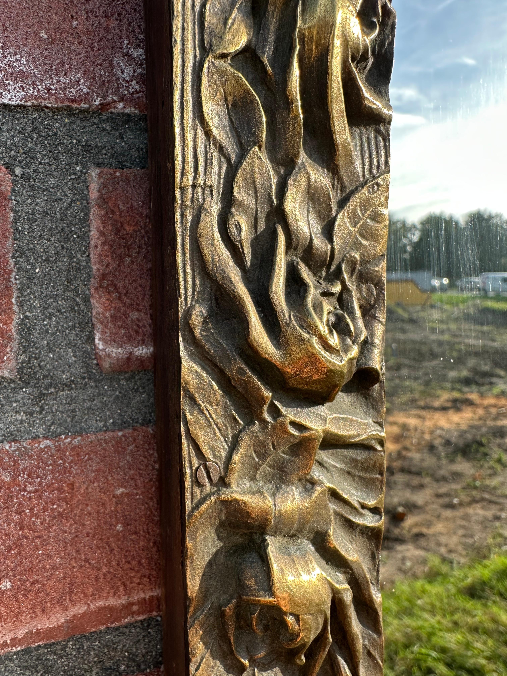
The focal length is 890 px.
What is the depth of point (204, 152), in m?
0.24
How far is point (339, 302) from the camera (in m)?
0.25
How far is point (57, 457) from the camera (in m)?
0.26
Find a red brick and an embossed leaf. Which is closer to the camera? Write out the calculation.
Red brick: at (121, 270), depth ≈ 26.6 cm
Embossed leaf: at (251, 203), depth ≈ 24.0 cm
Comparison: 24.0 < 26.6
Closer: embossed leaf
